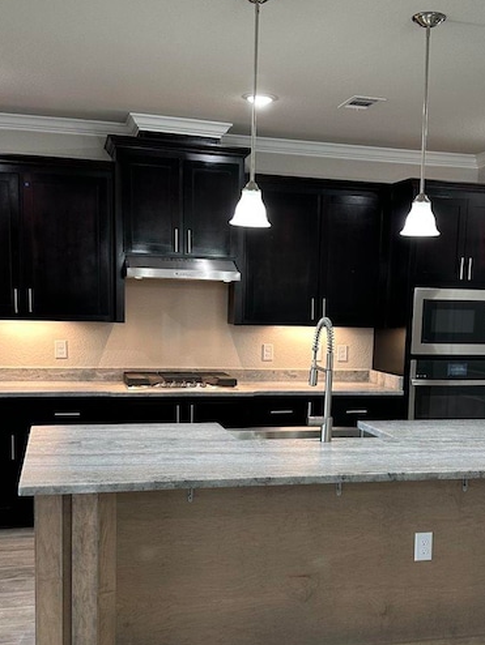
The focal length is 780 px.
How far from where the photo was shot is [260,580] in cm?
302

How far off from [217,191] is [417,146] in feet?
5.27

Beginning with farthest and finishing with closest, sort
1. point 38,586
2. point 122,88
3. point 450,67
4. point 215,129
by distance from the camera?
1. point 215,129
2. point 122,88
3. point 450,67
4. point 38,586

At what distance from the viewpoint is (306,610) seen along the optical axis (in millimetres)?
3071

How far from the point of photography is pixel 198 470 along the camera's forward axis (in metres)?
2.72

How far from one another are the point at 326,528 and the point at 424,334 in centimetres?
270

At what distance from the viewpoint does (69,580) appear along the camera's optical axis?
2.75 m

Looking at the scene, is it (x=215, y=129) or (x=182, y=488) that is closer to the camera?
(x=182, y=488)

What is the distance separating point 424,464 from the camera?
114 inches

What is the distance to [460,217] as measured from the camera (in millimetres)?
5577

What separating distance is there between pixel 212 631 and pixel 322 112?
321 cm

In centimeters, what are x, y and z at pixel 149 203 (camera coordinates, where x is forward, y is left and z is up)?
(527, 60, 78)

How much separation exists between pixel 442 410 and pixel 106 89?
3078 mm

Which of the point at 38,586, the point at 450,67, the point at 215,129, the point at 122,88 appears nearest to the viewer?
the point at 38,586

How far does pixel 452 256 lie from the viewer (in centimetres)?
557

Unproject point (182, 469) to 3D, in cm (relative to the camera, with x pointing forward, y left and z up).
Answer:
(274, 21, -52)

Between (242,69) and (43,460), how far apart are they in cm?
226

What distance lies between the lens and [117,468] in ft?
9.01

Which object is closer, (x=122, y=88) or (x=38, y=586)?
(x=38, y=586)

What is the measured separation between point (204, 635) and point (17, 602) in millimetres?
1258

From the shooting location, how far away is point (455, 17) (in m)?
3.21

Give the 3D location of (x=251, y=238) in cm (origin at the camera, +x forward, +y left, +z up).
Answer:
(553, -7, 58)

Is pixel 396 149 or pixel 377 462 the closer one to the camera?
pixel 377 462
